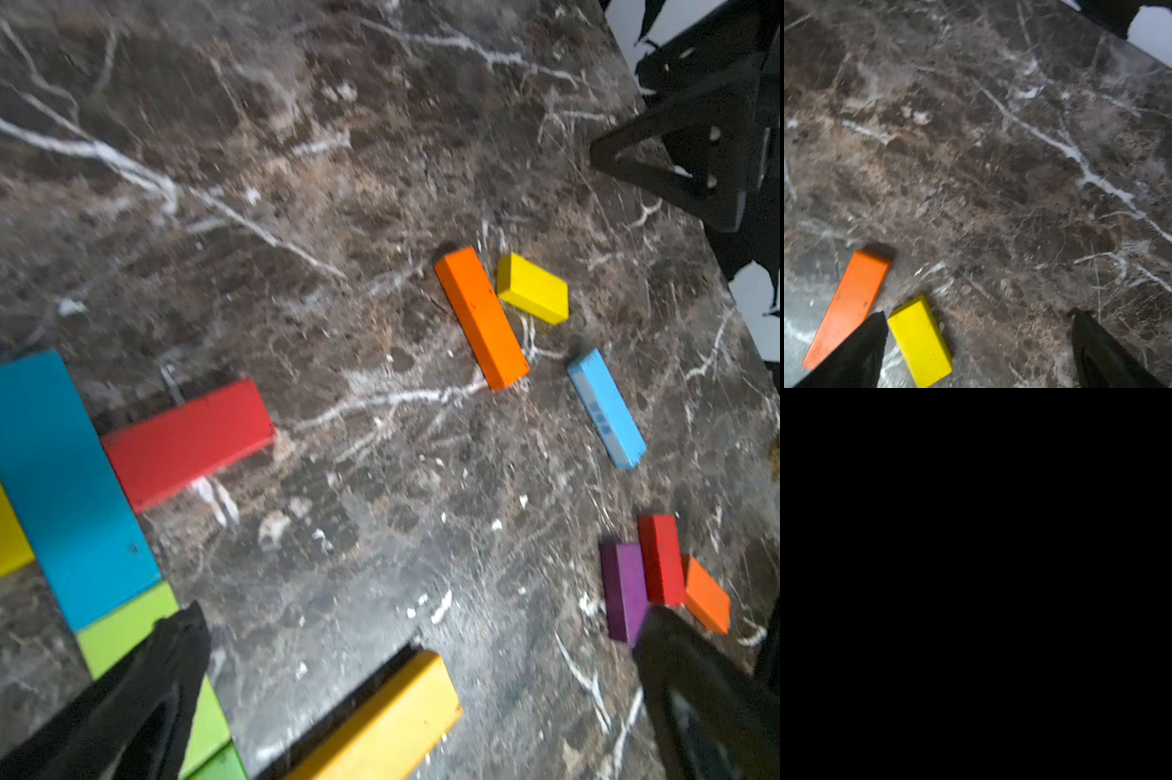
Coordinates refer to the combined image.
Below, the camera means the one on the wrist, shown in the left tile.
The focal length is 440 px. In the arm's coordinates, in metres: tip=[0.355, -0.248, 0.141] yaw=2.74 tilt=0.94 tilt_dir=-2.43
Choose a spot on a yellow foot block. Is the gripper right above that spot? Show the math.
Yellow foot block: at (395, 719)
Spot straight below the gripper: (267, 584)
Offset right in the picture ≈ 0.059 m
Offset up in the picture ≈ -0.053 m
Picture right, in the arm's axes = (cos(yaw), sin(yaw)) = (cos(2.74), sin(2.74)) = (-0.920, 0.391)
Picture up, in the arm's axes = (-sin(yaw), cos(yaw)) = (-0.391, -0.920)
Move = offset right × picture right + offset up × picture up = 0.059 × (-0.920, 0.391) + (-0.053) × (-0.391, -0.920) = (-0.034, 0.072) m
Target = tip + move = (0.355, -0.248) + (-0.034, 0.072) = (0.321, -0.176) m
Length of the move = √((-0.034)² + 0.072²) = 0.080 m
Lined up (within 0.02 m)? 0.080 ≥ 0.02, so no
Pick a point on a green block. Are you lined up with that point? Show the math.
Green block: at (125, 627)
Spot straight below the gripper: (267, 584)
Offset right in the picture ≈ -0.052 m
Offset up in the picture ≈ -0.010 m
Picture right, in the arm's axes = (cos(yaw), sin(yaw)) = (cos(2.74), sin(2.74)) = (-0.920, 0.391)
Picture up, in the arm's axes = (-sin(yaw), cos(yaw)) = (-0.391, -0.920)
Move = offset right × picture right + offset up × picture up = -0.052 × (-0.920, 0.391) + (-0.010) × (-0.391, -0.920) = (0.052, -0.011) m
Target = tip + move = (0.355, -0.248) + (0.052, -0.011) = (0.407, -0.259) m
Length of the move = √(0.052² + (-0.011)²) = 0.053 m
Lined up (within 0.02 m)? 0.053 ≥ 0.02, so no
